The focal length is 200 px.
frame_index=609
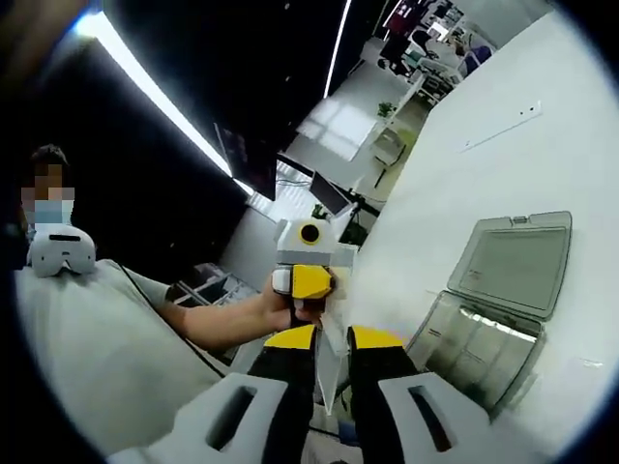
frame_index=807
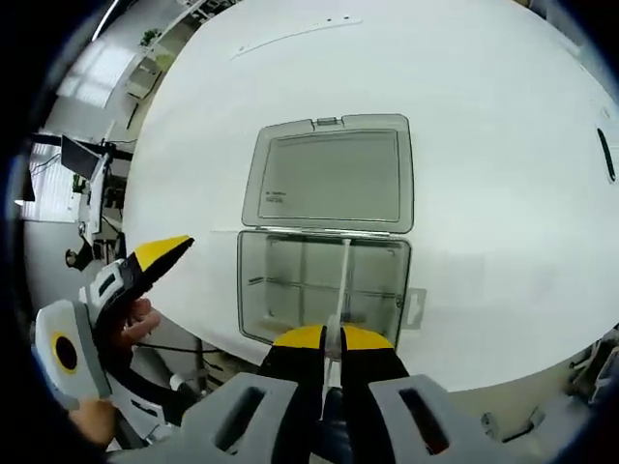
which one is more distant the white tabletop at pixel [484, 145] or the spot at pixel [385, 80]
spot at pixel [385, 80]
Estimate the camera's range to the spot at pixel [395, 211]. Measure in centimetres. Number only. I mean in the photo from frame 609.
72.5
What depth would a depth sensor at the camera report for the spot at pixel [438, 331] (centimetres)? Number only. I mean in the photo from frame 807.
17.8
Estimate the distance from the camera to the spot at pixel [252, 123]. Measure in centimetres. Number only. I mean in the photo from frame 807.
25.1
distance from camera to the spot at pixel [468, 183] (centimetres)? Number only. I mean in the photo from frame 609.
35.6
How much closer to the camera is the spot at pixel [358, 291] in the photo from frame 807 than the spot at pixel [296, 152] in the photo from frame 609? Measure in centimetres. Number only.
418.2
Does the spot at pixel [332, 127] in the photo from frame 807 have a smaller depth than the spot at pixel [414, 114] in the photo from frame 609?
Yes.
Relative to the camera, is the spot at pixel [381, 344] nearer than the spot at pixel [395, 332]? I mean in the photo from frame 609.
Yes.
